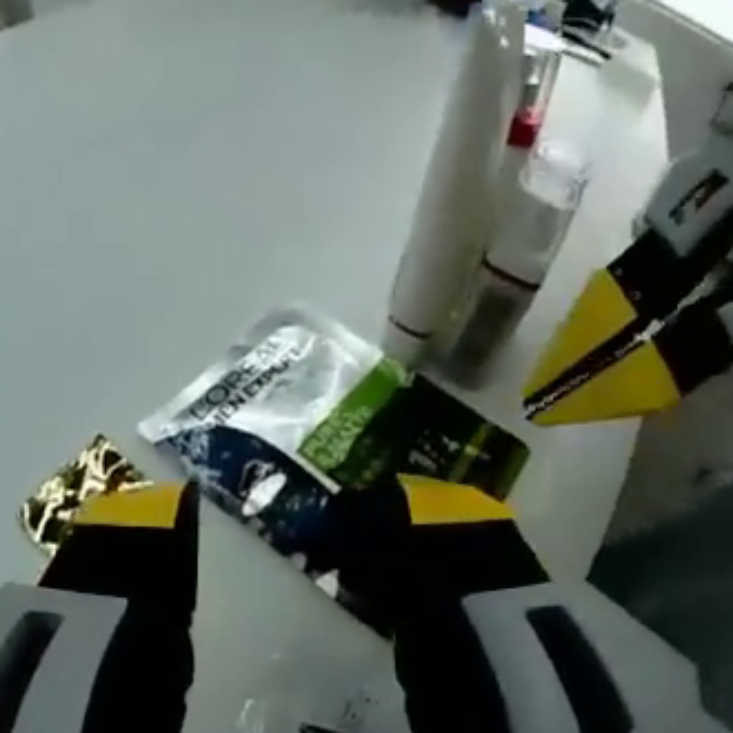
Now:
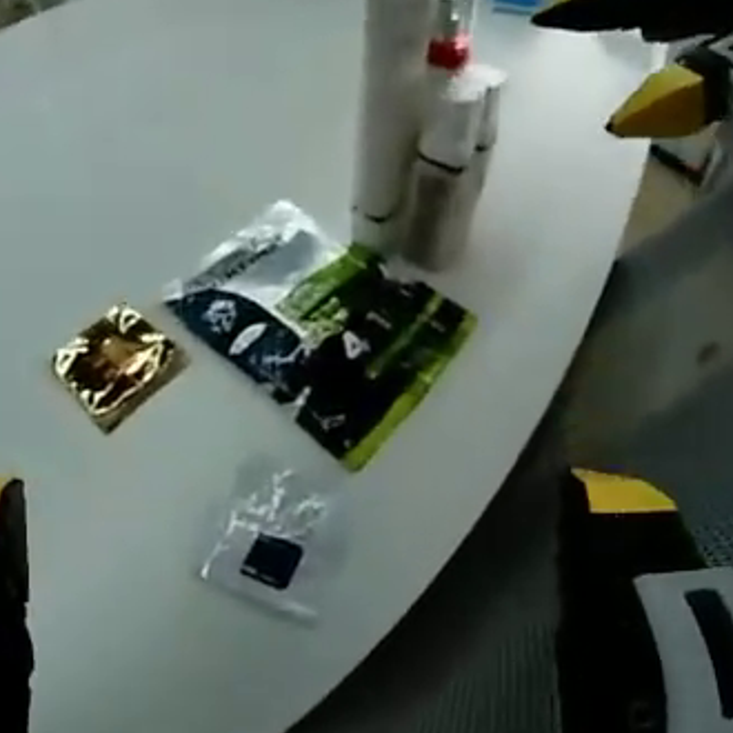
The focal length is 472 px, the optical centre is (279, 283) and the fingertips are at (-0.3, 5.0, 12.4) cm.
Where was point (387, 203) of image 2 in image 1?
[435, 318]
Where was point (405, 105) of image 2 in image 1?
[478, 205]
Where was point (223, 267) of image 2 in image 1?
[224, 393]
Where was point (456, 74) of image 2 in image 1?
[533, 157]
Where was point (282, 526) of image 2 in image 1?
[327, 718]
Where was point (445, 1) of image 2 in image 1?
[526, 60]
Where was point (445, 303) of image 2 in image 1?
[493, 432]
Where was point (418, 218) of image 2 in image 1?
[470, 335]
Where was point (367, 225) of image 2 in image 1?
[405, 338]
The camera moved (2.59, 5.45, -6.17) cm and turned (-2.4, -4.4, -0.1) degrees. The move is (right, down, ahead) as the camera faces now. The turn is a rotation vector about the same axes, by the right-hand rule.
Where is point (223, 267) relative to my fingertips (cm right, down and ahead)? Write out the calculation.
Match in image 1: (224, 393)
Lens distortion: small
With the camera's turn undone = (224, 393) rotated by (2.4, 4.4, 0.1) degrees = (261, 372)
Parallax in y = 372 - 267 = 105 px
Pixels from centre = 372 - 283 = 89 px
Depth = (focal length * move down - pixels from centre * move ahead) / parallax = (472 * 5.45 - 89 * (-6.17)) / 105 = (2572.4 - (-549.13)) / 105 = 3121.53 / 105 = 29.7 cm
Right of the camera = (x - centre x) * depth / focal length = (223 - 279) * 29.7 / 472 = -3.5 cm
Down from the camera = (y - centre y) * depth / focal length = (267 - 283) * 29.7 / 472 = -1.0 cm
From the fingertips = (right, down, depth) - fingertips = (-3.5, -1.0, 29.7) - (-0.3, 5.0, 12.4) = (-3.2, -6.0, 17.3) cm
Would closing now pinch that exact spot? no
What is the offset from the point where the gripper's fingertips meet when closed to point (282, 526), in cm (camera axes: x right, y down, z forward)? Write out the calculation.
Match in image 1: (327, 718)
Lens distortion: too large to triangulate
Estimated depth: about 19.2 cm
Right of the camera: about 0.1 cm
Down from the camera: about 10.9 cm
From the fingertips = (right, down, depth) - fingertips = (0.1, 10.9, 19.2) - (-0.3, 5.0, 12.4) = (0.4, 5.9, 6.8) cm
Would closing now pinch that exact spot? no
